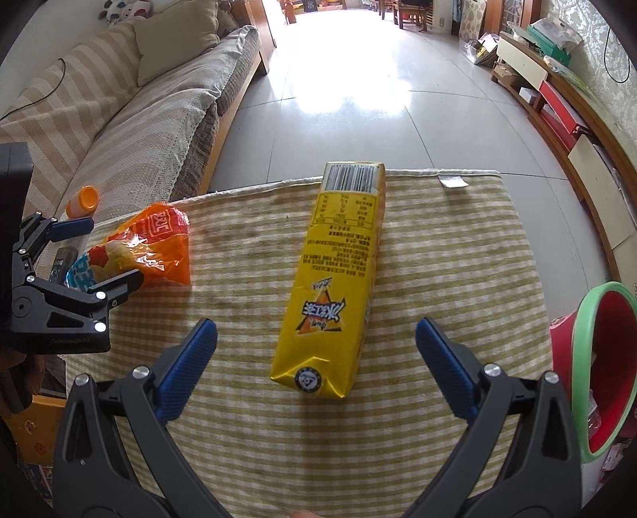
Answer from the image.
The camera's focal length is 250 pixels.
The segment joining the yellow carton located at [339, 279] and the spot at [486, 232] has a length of 146 millimetres.
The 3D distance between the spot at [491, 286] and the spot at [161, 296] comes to 281 millimetres.
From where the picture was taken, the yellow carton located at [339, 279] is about 115 millimetres away.
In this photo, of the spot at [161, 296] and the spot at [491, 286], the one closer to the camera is the spot at [491, 286].
